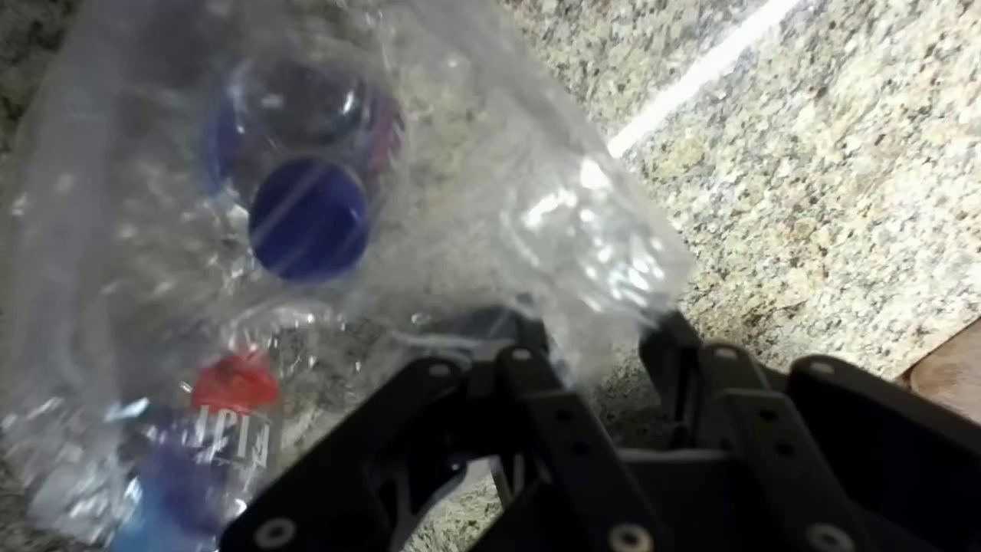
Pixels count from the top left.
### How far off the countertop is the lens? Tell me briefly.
The camera is at 12.1 inches.

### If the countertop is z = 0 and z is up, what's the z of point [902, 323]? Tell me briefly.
It's 0.0 inches up.

